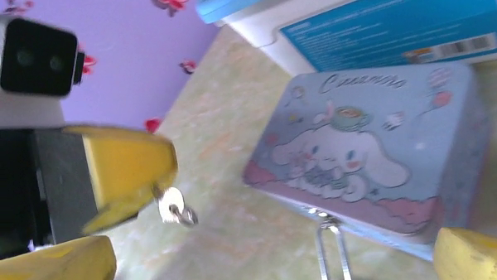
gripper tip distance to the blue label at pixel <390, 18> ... 0.243 m
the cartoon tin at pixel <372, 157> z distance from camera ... 0.228 m
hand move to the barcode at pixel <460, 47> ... 0.166 m to the right / 0.014 m up / 0.212 m forward
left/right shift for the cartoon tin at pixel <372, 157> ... 0.073 m to the right
